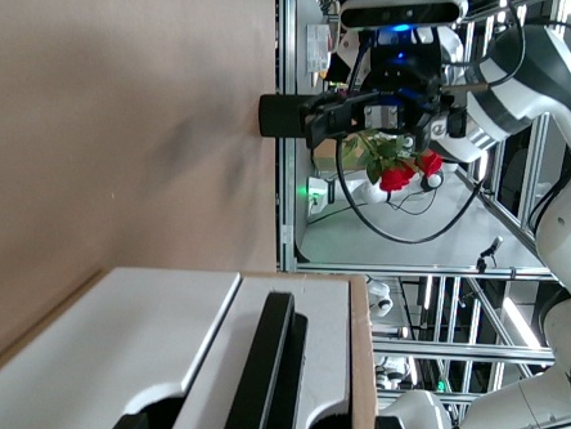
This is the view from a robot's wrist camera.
How far is the handle at <252, 420> from where the picture was taken (m)? Reply in plain English.
Answer:
I'd say 0.173 m.
Given the spot at <373, 385> and the spot at <219, 156>, return the one closer to the camera. Reply in plain English.
Answer:
The spot at <373, 385>, it seems.
Compared with the spot at <140, 144>, is the spot at <61, 209> closer to the camera? Write 1 for yes and 0 for no.
Answer:
1
